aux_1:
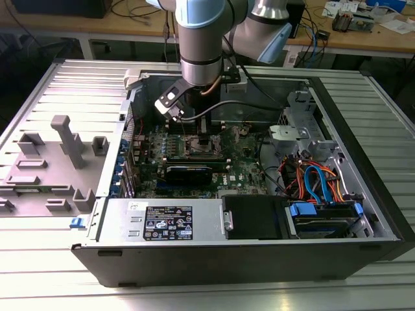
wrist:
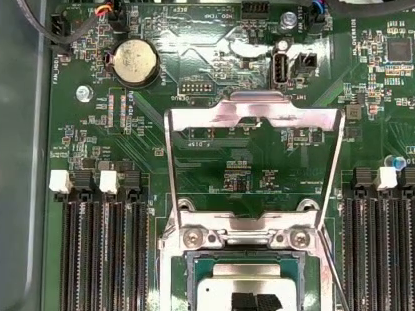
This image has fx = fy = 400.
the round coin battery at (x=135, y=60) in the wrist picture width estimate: 2 cm
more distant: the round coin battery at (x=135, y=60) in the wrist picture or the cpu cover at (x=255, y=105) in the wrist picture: The round coin battery
